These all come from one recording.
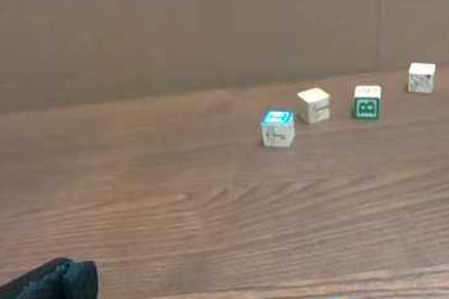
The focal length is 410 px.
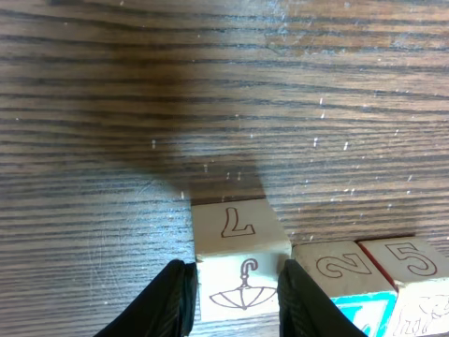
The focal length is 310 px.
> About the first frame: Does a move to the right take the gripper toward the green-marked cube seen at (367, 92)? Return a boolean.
true
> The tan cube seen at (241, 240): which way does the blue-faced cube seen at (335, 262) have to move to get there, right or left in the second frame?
left
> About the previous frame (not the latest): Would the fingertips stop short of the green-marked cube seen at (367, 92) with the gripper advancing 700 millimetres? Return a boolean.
false
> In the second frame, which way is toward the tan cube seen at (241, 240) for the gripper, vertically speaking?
up
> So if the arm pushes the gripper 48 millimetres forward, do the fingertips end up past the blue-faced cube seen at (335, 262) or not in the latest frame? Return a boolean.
true
